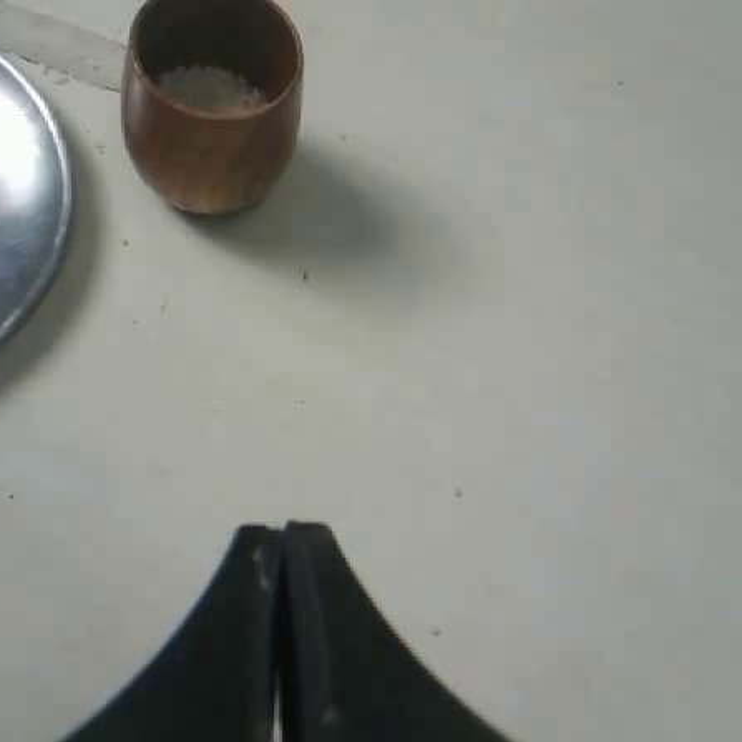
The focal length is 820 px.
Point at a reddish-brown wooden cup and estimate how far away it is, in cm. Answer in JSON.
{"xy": [213, 165], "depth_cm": 32.0}
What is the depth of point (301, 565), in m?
0.101
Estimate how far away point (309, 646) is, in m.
0.083
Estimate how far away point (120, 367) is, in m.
0.338
